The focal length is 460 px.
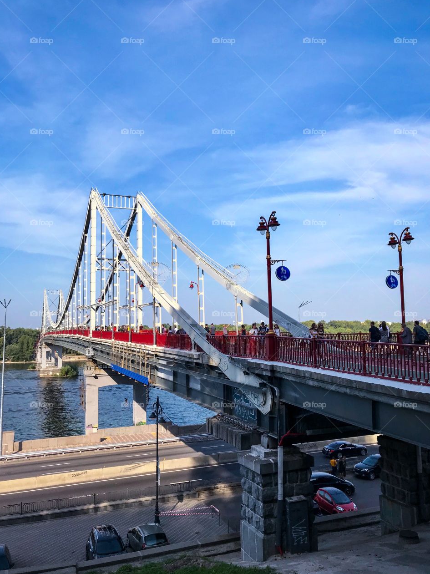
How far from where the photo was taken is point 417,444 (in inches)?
335

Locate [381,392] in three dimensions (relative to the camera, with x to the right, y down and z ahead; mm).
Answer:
(3162, 2005, 8773)

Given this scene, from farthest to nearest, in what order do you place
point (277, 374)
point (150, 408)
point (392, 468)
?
point (150, 408)
point (392, 468)
point (277, 374)

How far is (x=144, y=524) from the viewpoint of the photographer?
711 inches

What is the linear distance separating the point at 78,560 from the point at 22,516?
5.25m

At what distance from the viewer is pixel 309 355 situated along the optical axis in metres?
11.5

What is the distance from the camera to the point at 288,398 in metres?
12.9

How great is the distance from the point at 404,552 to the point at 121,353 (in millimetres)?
21398

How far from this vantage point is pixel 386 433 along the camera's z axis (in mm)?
8944

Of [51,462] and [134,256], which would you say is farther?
[134,256]

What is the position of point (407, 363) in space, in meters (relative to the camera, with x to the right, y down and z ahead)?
(3.54, 1.41, 8.48)

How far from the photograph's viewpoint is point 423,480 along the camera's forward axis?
17372 mm

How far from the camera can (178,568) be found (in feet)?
43.0

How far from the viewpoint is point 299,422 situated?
13.8 metres

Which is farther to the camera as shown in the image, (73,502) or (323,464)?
(323,464)

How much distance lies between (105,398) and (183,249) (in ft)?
157

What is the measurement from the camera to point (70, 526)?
798 inches

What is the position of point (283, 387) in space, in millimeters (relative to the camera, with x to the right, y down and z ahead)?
(1954, 2853, 13108)

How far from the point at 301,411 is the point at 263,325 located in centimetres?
419

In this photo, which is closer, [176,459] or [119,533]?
[119,533]

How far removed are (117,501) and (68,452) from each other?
11.5m

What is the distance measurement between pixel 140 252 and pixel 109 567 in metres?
29.9

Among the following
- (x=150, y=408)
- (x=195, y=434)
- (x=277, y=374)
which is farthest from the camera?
(x=150, y=408)
